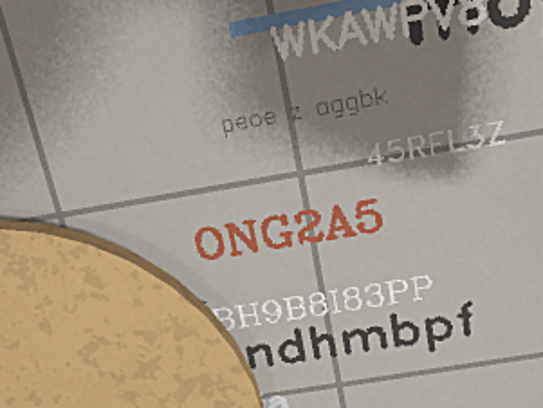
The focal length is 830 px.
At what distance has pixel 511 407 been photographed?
0.528 ft

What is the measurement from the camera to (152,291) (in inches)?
5.84

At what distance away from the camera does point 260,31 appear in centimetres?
13.6

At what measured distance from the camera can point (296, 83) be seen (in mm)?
139

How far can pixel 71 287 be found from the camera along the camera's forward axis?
5.84 inches

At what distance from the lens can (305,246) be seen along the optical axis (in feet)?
0.490

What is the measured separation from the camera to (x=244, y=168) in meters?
0.144

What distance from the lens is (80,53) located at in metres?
0.137
